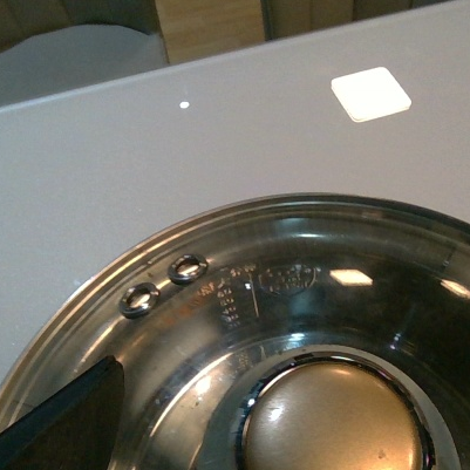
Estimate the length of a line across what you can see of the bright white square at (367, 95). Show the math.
True size ≈ 6.9 cm
Opposite edges: (340, 102), (400, 87)
Size in pixels = √((400 - 340)² + (102 - 87)²) = 62 px
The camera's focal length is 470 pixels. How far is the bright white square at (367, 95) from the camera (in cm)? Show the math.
Distance from the camera = focal length · true size / size in pixels = 470 · 6.9 / 62 = 52.3 cm
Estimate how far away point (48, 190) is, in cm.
43.8
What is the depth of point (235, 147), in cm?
45.9
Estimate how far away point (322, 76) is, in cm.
51.8
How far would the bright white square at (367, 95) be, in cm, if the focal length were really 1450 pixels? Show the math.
Distance from the camera = focal length · true size / size in pixels = 1450 · 6.9 / 62 = 161.4 cm
